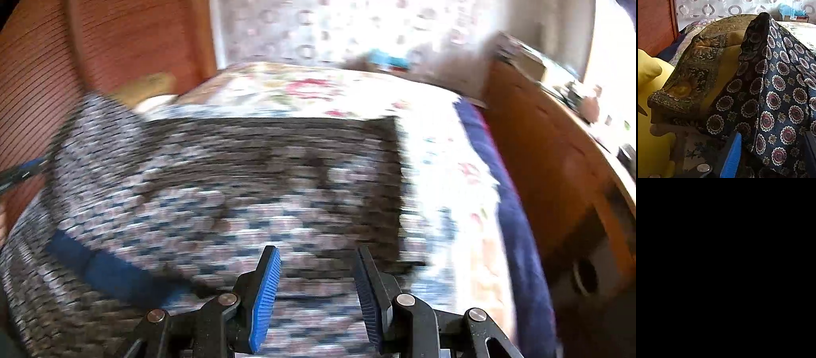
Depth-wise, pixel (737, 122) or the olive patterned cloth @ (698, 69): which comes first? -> Pixel (737, 122).
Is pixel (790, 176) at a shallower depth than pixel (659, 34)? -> Yes.
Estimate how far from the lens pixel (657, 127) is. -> Around 19.0 cm.
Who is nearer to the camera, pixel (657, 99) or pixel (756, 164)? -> Pixel (756, 164).
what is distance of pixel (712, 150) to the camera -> Around 16.5 cm.
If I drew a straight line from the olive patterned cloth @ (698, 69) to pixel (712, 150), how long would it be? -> Around 9.9 cm.
